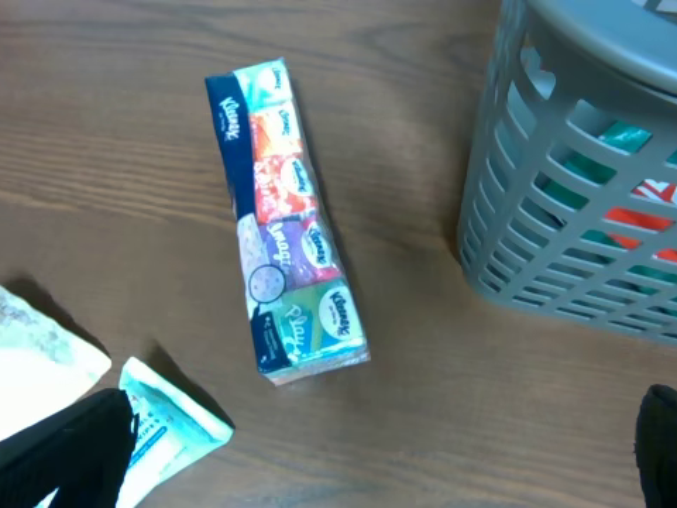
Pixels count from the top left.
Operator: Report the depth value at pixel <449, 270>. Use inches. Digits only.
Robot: 15.1
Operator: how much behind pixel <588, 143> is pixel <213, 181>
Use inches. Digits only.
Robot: 9.8
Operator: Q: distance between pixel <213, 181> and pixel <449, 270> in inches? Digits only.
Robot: 8.8
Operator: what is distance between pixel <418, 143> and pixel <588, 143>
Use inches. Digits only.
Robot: 10.9
